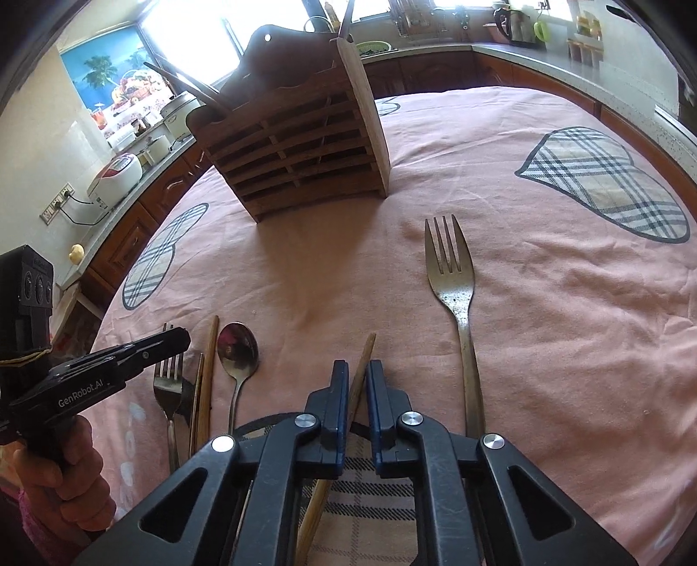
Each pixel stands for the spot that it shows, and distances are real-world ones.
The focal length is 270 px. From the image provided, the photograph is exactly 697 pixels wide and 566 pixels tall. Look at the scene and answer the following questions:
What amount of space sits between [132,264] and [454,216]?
1.074m

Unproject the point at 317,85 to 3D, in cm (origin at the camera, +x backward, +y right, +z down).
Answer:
(-13.1, -2.3, -13.7)

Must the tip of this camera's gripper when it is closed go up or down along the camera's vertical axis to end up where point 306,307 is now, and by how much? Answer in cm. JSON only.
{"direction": "up", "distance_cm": 3.2}

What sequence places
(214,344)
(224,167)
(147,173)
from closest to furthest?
(214,344), (224,167), (147,173)

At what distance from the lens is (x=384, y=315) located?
13.9cm

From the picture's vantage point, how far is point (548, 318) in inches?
4.16

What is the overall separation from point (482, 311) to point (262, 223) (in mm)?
203

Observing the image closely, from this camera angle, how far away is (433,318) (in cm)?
12.9

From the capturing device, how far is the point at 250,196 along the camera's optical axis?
8.68 inches

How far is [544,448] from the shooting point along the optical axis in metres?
0.076

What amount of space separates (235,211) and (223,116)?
125 millimetres

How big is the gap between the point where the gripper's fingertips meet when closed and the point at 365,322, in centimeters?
2.7

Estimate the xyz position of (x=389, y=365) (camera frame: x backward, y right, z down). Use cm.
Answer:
(-12.3, 1.7, 3.1)

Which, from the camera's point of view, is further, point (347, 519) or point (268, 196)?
point (268, 196)

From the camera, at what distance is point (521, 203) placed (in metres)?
0.152

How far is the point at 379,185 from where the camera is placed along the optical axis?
0.194 m

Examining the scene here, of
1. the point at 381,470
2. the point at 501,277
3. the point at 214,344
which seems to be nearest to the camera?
the point at 381,470

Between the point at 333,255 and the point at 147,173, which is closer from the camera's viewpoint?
the point at 333,255

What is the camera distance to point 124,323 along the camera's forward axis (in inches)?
9.23

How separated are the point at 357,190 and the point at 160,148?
4.714ft

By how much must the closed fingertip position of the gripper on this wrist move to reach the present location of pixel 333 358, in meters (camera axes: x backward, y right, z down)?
(-0.005, -0.012, -0.006)

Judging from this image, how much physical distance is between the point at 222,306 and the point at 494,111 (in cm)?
37.8

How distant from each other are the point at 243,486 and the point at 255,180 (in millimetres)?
219

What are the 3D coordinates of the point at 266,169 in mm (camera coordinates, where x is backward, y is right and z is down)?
(-193, -71, -106)

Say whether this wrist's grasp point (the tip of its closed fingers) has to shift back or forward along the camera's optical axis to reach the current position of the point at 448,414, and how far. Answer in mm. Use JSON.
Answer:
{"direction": "back", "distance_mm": 29}

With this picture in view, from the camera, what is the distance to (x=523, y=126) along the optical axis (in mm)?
209
